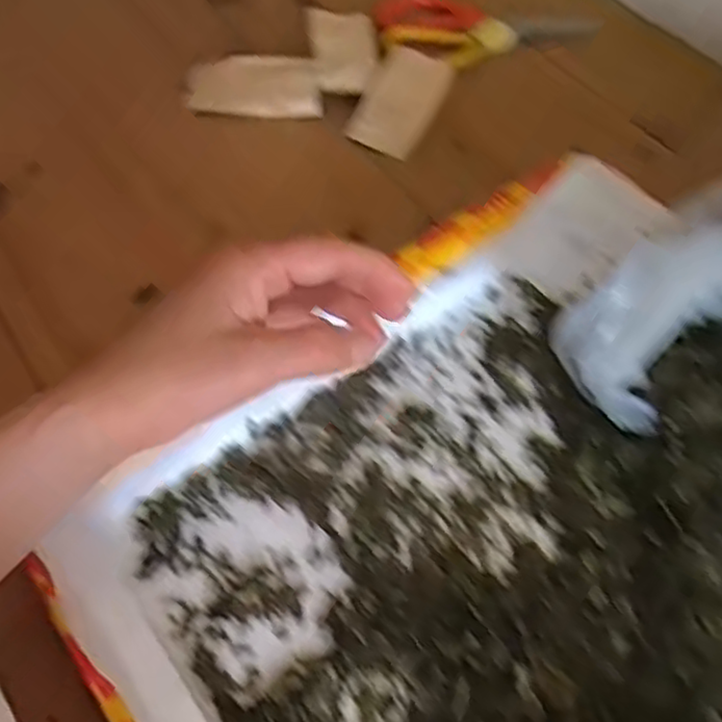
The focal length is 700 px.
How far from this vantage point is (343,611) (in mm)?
360

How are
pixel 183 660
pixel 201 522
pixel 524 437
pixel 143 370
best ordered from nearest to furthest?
pixel 143 370 → pixel 183 660 → pixel 201 522 → pixel 524 437

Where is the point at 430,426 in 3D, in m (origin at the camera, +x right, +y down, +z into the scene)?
(0.041, 0.039, 0.421)

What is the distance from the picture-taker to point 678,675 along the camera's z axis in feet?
1.143

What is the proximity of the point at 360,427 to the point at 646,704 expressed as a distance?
0.666ft

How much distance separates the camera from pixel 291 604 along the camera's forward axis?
14.14 inches

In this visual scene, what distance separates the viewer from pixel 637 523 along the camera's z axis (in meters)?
0.392

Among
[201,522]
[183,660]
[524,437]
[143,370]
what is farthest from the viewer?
[524,437]

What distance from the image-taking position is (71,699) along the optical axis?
0.350 meters

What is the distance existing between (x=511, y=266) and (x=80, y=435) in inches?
12.68

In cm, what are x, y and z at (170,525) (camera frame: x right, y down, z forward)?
(-10.2, 8.8, 37.5)

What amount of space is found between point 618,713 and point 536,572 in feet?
0.243

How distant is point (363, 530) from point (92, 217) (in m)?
0.369

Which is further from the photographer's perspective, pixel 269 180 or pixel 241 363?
pixel 269 180

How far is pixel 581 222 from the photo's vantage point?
0.488 meters

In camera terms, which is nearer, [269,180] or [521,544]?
[521,544]

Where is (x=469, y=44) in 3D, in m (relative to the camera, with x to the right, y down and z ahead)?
(0.099, -0.289, 0.643)

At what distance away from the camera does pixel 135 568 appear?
14.21 inches

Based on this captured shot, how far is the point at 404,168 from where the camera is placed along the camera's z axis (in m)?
0.578

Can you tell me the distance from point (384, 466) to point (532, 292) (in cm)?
17.1

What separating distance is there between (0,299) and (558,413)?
43.8 cm

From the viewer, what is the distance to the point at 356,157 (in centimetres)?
57.4

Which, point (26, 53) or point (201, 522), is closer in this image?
point (201, 522)
